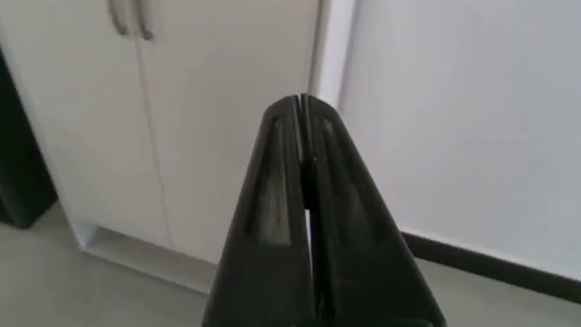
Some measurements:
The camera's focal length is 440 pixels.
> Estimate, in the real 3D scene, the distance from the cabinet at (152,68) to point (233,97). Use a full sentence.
The distance from the cabinet at (152,68) to point (233,97) is 0.152 meters.
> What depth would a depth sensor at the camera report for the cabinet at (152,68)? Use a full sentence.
The cabinet at (152,68) has a depth from the camera of 0.733 meters.
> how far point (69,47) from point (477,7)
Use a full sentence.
The Euclidean distance from point (69,47) to point (477,7) measures 0.757 meters.
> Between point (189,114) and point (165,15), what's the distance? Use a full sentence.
Measured point to point, point (189,114) and point (165,15) are 0.198 meters apart.
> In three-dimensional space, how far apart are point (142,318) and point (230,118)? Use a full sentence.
The segment joining point (142,318) and point (230,118) has a length of 0.574 meters.
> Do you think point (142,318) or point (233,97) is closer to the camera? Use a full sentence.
Between point (142,318) and point (233,97), the one closer to the camera is point (233,97).
